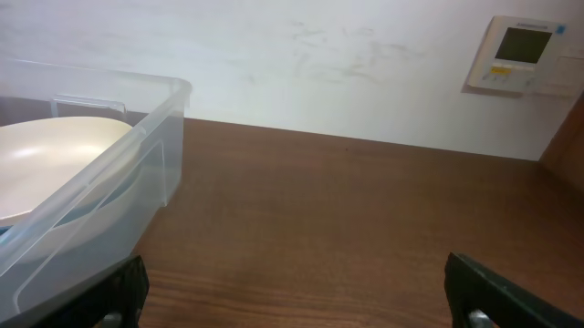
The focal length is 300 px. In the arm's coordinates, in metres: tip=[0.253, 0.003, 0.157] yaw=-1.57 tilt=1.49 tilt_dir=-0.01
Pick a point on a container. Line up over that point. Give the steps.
Container: at (78, 233)
Where the gripper would land: below the picture
Offset right in the picture ≈ -0.144 m
Offset up in the picture ≈ 0.094 m
Picture right, in the arm's axes = (cos(yaw), sin(yaw)) = (cos(-1.57), sin(-1.57)) = (0.001, -1.000)
Picture up, in the arm's axes = (-sin(yaw), cos(yaw)) = (1.000, 0.001)
Move = offset right · picture right + offset up · picture up = -0.144 · (0.001, -1.000) + 0.094 · (1.000, 0.001) = (0.094, 0.144) m
New position = tip + move = (0.253, 0.003) + (0.094, 0.144) = (0.347, 0.147) m
Length of the move = √(0.094² + 0.144²) = 0.172 m
Lined up already (within 0.02 m)? 0.172 ≥ 0.02, so no
